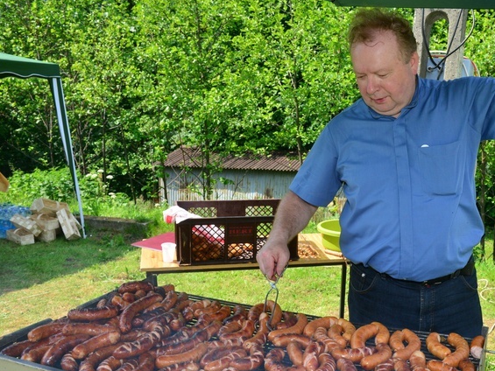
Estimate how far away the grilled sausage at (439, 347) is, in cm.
248.2
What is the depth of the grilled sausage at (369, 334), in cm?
260.4
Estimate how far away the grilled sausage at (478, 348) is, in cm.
247.1
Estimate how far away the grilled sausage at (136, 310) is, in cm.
276.2
